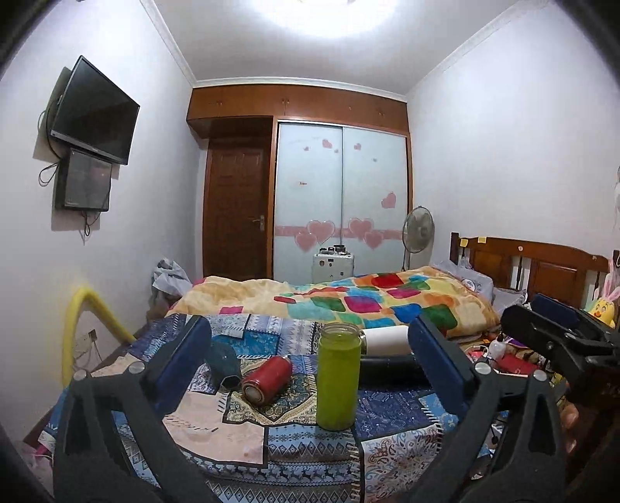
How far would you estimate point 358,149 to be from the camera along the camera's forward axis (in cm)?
239.4

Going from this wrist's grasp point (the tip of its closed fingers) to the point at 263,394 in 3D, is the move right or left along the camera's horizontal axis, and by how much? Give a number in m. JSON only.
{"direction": "left", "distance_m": 0.080}

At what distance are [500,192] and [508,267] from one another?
512 millimetres

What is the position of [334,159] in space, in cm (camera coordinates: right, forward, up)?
(26.3, 239.1, 94.8)

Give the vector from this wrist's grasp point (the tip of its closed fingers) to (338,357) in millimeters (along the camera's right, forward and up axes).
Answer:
(37, 162, -109)

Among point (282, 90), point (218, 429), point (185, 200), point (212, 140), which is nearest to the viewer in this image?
point (218, 429)

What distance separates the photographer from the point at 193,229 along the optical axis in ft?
9.12

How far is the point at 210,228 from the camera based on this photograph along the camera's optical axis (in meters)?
2.91

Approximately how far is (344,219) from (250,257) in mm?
1317

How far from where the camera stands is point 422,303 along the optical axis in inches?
41.12

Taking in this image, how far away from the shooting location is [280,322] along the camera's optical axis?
2.560 feet

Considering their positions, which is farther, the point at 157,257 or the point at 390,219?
the point at 390,219

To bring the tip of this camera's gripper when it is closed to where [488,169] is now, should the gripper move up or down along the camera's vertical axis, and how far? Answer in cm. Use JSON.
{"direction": "up", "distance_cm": 61.2}

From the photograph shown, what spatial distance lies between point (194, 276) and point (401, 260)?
8.290ft

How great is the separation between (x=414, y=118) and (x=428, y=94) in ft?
1.27

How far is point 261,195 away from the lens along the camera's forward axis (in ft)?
9.60

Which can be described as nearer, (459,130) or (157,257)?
(459,130)

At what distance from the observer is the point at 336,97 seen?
89.79 inches

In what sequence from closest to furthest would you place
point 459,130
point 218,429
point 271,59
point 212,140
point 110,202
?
point 218,429, point 110,202, point 459,130, point 271,59, point 212,140

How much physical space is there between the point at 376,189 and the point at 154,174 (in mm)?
2206

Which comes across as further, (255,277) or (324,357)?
(255,277)

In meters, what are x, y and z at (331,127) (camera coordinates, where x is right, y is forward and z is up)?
(0.237, 2.351, 1.332)

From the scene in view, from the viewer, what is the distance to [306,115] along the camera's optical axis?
2.27 metres

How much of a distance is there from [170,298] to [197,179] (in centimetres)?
173.5

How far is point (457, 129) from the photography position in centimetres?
156.6

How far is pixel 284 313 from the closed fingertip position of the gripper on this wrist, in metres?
0.74

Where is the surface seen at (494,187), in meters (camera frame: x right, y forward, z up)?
(1.285, 1.253, 0.436)
